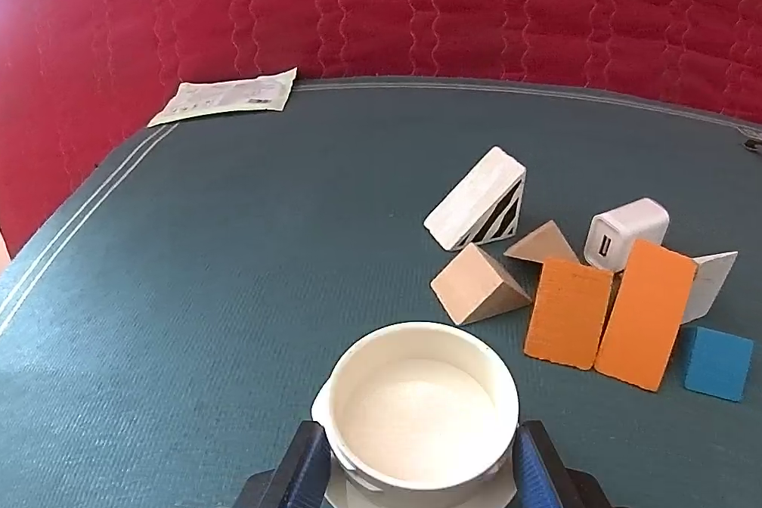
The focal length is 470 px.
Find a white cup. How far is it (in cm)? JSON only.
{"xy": [416, 408], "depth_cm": 12.8}
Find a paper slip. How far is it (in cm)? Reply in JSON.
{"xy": [264, 91], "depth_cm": 41.8}
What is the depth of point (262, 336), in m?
0.192
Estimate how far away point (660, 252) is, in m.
0.174
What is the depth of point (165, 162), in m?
0.321
